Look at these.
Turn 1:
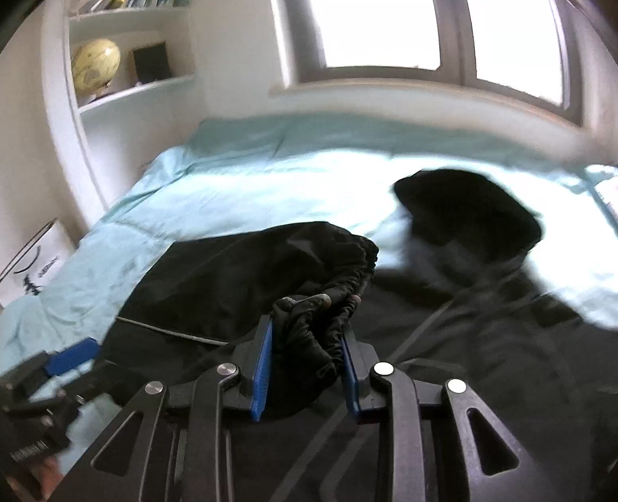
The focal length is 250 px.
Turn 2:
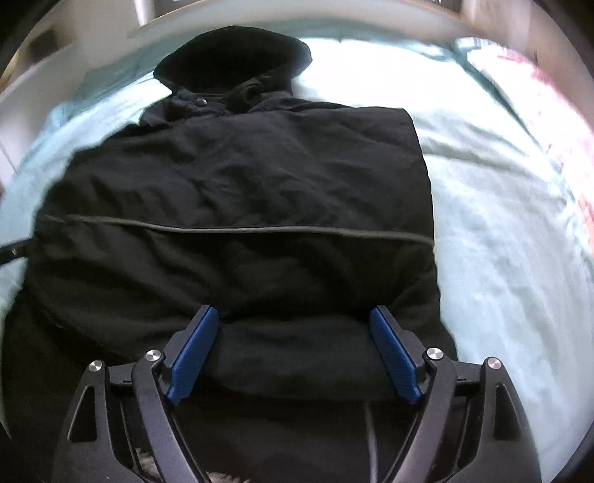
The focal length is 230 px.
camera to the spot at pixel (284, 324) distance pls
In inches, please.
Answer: 4.8 inches
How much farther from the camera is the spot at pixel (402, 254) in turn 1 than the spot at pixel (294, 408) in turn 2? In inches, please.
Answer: 9.1 inches
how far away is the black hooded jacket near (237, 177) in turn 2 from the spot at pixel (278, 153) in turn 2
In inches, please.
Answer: 1.3 inches
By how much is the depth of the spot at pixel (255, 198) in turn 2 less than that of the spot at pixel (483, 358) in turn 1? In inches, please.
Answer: 2.0 inches
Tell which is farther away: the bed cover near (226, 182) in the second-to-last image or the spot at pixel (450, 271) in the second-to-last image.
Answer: the bed cover near (226, 182) in the second-to-last image
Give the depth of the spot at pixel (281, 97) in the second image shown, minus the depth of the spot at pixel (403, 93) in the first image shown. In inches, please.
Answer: -15.5 inches
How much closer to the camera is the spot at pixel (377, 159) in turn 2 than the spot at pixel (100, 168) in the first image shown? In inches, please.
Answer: 18.5 inches
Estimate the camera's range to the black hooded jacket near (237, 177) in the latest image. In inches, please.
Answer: 5.8 inches
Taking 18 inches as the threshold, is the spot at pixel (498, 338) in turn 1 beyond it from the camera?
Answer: no
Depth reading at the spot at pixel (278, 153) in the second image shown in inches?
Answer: 6.0 inches
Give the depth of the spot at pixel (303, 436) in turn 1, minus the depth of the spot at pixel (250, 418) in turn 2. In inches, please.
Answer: 2.6 inches
